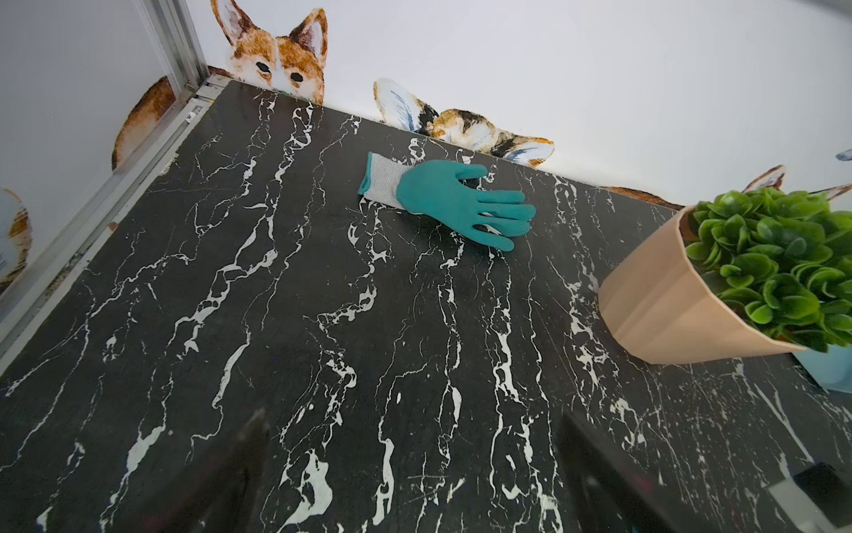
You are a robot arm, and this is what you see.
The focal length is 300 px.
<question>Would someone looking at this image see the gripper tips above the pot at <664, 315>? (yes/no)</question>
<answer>No.</answer>
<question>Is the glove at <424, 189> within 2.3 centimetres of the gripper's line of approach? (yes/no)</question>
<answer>yes</answer>
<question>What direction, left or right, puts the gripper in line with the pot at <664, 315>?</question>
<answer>Right.</answer>
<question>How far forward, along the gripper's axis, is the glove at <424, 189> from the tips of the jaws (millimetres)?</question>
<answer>Roughly 299 millimetres.</answer>
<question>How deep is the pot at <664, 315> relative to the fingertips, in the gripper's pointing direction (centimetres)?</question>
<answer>About 16.5 centimetres, forward only.</answer>
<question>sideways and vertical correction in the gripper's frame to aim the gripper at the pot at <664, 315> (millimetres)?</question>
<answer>You'd move 233 millimetres right and 81 millimetres down.</answer>
